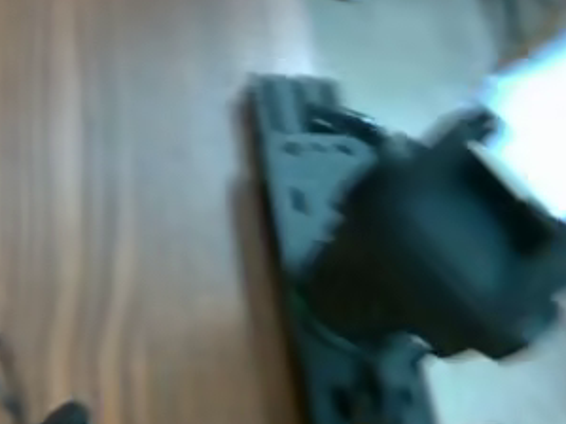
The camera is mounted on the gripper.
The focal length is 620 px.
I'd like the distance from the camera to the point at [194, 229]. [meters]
0.351 meters
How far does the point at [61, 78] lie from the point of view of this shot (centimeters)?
36.1 centimeters
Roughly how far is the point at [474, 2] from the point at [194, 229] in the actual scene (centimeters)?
175.5 centimeters
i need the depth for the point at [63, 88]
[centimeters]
35.9 centimeters
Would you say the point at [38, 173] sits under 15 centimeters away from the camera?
no
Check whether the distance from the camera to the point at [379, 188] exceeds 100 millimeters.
yes
